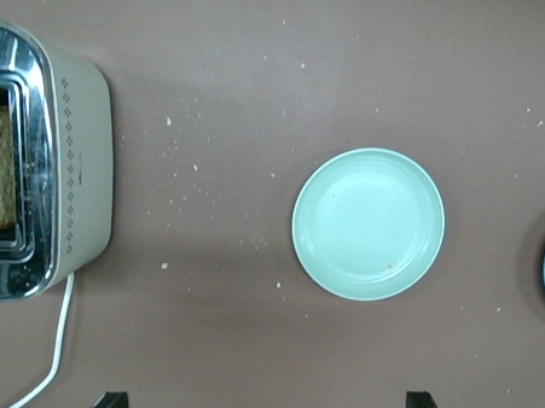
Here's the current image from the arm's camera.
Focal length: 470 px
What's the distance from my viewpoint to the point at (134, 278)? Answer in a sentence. I'd estimate 62.0 cm.
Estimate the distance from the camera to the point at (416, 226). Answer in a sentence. I'd estimate 61.1 cm.
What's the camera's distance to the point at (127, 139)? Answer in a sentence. Its depth is about 59.8 cm.
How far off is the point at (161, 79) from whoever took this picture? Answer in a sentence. That's 59.1 cm.
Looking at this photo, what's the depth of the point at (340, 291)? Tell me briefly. Around 60.8 cm.
